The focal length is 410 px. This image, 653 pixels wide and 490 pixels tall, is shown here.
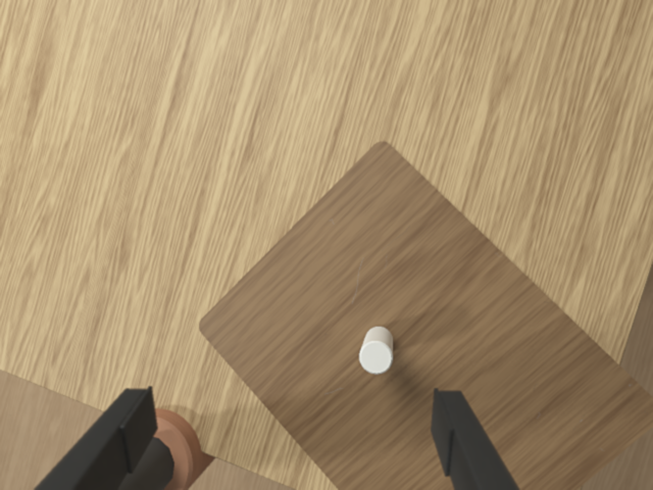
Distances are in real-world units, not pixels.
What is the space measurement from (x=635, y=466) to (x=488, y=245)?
3.495 feet

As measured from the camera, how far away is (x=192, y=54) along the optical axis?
16.55 inches

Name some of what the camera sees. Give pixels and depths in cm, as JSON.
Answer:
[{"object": "cylinder", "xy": [377, 350], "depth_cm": 31.7}]

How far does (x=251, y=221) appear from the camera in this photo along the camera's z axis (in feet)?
1.333

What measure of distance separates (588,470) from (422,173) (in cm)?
29.2

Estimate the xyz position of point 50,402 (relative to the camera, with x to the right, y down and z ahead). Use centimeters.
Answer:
(-87.1, 49.8, 130.2)

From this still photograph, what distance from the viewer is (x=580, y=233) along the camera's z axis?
0.357m

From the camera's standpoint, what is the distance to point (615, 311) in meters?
0.351

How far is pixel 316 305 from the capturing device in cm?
39.2

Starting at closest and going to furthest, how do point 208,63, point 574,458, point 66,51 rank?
point 574,458, point 208,63, point 66,51

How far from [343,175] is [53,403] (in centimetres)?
138.3

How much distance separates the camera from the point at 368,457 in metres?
0.381

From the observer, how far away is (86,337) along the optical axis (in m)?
0.433

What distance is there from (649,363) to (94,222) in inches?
49.20

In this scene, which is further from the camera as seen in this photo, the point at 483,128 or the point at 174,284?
the point at 174,284

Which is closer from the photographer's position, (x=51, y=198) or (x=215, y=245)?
(x=215, y=245)

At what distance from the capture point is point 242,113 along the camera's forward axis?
0.410m

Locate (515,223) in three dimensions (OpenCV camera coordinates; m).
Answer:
(0.168, -0.019, 0.366)
